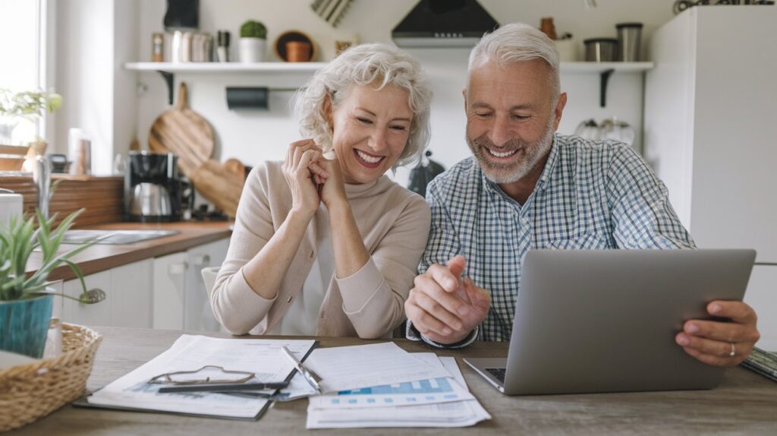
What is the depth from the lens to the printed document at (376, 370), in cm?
95.9
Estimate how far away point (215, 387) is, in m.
0.840
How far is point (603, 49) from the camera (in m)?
3.164
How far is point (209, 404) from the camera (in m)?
0.792
